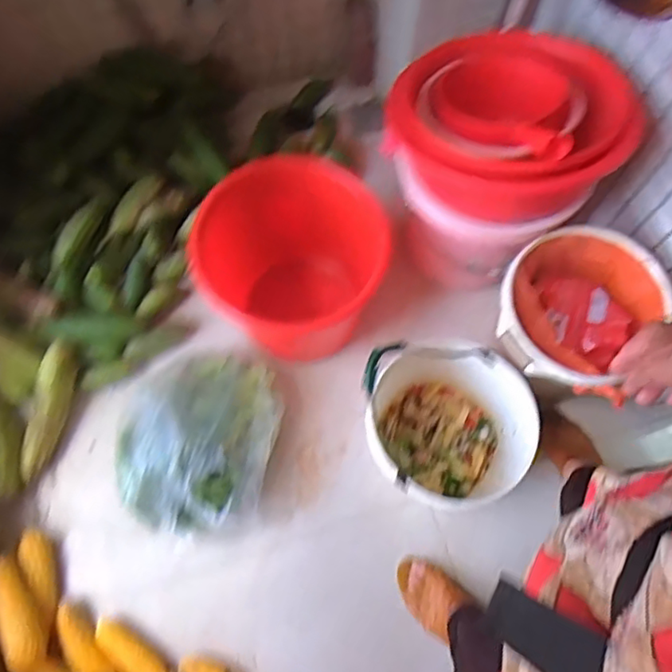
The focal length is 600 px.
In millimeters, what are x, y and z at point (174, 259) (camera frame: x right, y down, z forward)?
(-350, -165, 1306)

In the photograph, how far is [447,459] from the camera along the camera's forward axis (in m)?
1.16

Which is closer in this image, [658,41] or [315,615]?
[658,41]

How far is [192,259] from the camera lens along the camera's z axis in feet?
3.57

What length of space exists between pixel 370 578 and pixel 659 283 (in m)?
0.75

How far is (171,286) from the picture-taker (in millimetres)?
1320

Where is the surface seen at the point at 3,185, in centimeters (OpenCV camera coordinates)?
(-68.2, -30.8, 123.4)

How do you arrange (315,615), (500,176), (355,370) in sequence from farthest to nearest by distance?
(355,370) > (315,615) > (500,176)

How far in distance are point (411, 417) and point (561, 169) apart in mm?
517

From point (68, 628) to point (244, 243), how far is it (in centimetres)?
75.6

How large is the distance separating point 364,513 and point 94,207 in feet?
2.70

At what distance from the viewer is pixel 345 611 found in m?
1.15

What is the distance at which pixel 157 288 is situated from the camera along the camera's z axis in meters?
1.31

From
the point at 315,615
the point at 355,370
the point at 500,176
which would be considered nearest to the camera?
the point at 500,176

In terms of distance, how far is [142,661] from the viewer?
1029mm

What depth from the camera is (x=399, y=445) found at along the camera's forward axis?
1.12m

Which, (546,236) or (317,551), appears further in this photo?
(317,551)

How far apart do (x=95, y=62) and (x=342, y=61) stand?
569mm

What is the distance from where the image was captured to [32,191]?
4.012 ft

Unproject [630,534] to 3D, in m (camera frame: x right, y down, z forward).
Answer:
(0.154, 0.104, 0.314)

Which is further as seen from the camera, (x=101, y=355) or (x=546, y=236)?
(x=101, y=355)

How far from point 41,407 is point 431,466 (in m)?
0.78

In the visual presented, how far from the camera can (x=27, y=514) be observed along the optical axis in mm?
1131
